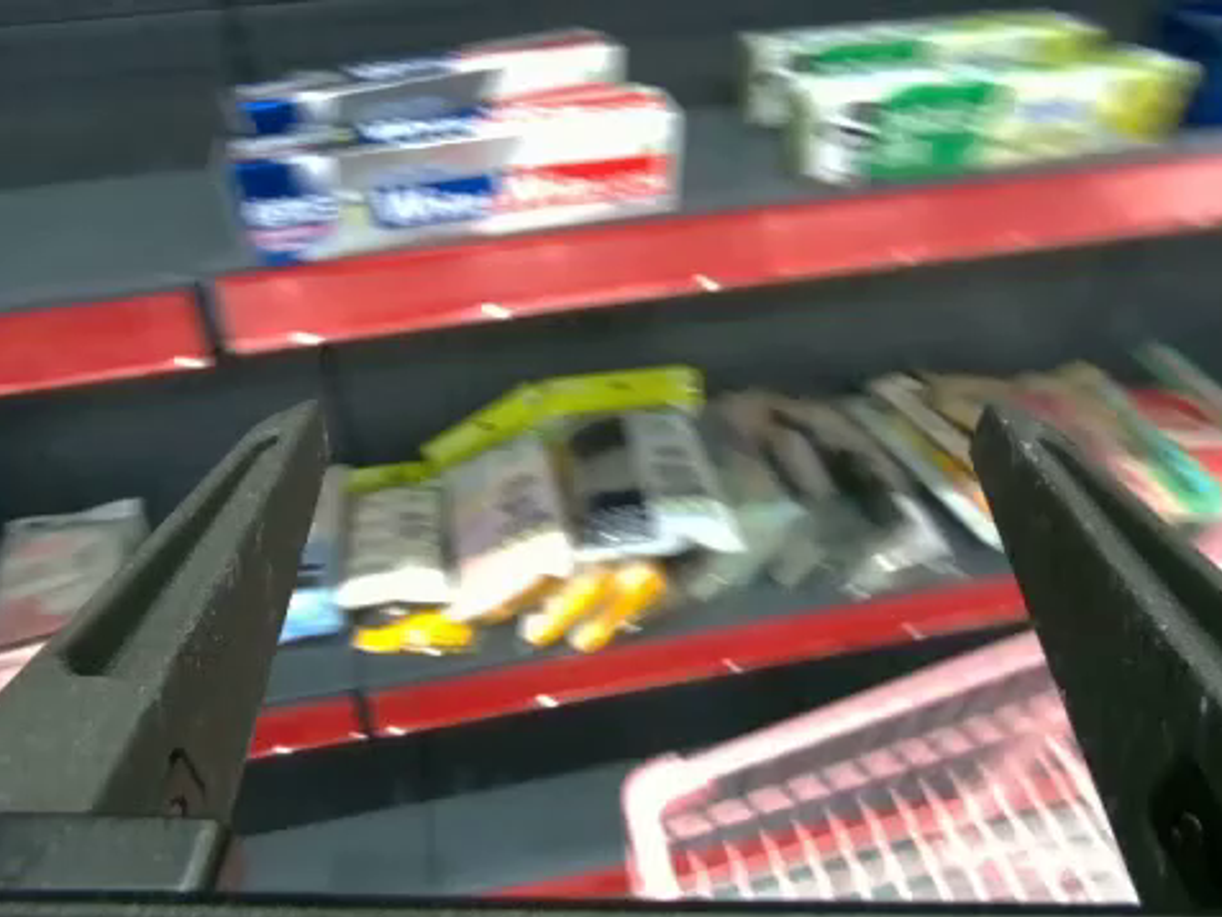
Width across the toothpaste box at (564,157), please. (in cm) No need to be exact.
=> approx. 6 cm
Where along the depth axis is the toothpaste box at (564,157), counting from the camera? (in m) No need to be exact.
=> approx. 0.47 m
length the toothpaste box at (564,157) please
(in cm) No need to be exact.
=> approx. 24 cm
